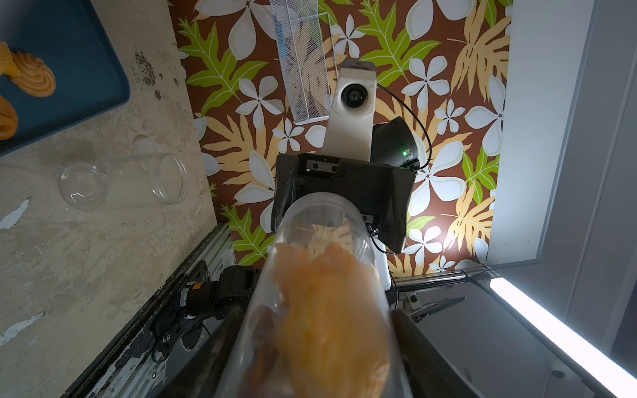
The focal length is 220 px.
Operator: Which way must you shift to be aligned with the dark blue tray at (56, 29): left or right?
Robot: Left.
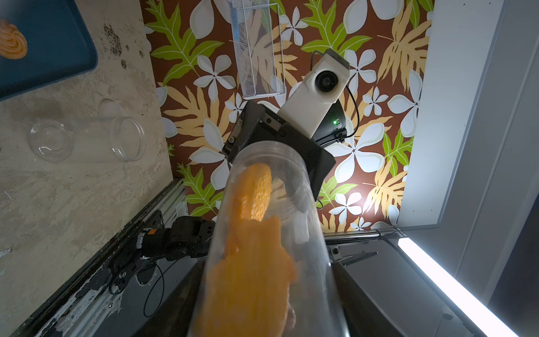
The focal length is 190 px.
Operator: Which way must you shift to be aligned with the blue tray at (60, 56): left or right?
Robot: Left.
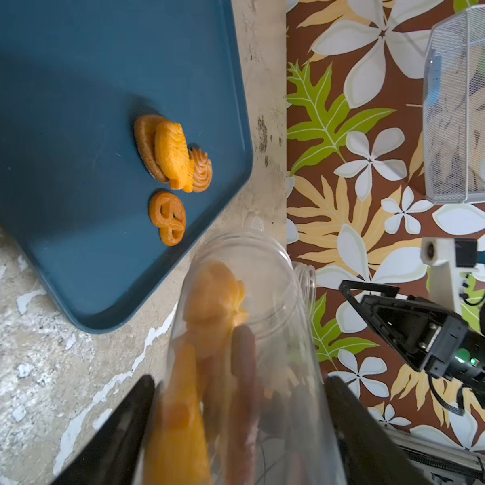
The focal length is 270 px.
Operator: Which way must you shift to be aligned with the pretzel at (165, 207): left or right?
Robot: Left.
